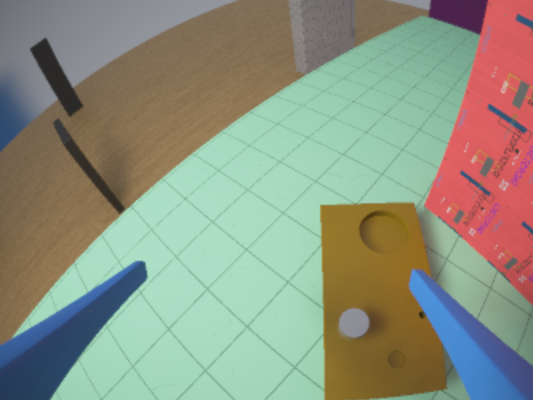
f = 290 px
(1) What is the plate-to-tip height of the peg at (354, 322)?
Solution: Around 12 mm.
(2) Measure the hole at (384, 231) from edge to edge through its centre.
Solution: Around 34 mm.
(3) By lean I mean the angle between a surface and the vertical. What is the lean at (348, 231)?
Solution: Around 90 deg.
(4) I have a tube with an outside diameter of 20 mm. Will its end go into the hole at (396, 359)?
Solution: No.
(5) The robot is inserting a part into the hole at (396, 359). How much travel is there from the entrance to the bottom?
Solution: Around 3 mm.
